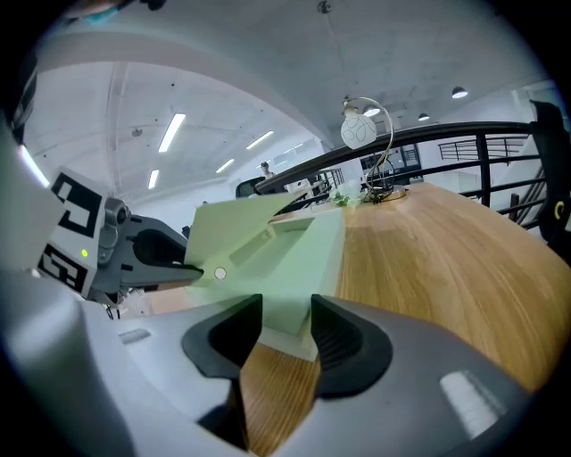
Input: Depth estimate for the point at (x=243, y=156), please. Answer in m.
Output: 5.488 m
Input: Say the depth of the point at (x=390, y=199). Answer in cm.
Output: 40.6 cm
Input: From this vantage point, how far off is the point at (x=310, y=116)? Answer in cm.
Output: 274.8 cm
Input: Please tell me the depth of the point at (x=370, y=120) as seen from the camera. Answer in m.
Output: 0.353 m
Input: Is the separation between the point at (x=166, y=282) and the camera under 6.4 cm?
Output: no
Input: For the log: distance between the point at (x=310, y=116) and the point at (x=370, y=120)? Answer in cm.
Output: 339.0 cm
